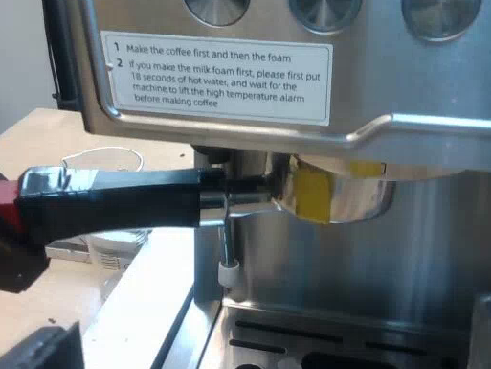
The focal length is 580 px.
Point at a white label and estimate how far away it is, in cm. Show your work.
Position in the image: (215, 76)
Endpoints: (109, 71), (331, 85)
Size in the image = sqrt((331 - 109)^2 + (85 - 71)^2) = 222 px
Actual size ≈ 6.9 cm
Depth = focal length * actual size / size in the image = 580 * 6.9 / 222 = 18.0 cm
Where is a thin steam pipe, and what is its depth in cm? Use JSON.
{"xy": [228, 239], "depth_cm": 34.3}
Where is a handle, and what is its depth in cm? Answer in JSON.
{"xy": [124, 198], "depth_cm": 24.5}
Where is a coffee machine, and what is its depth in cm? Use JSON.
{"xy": [431, 95], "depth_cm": 16.9}
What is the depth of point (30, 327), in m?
0.437
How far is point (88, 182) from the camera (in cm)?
24.5
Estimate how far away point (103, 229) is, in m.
0.248
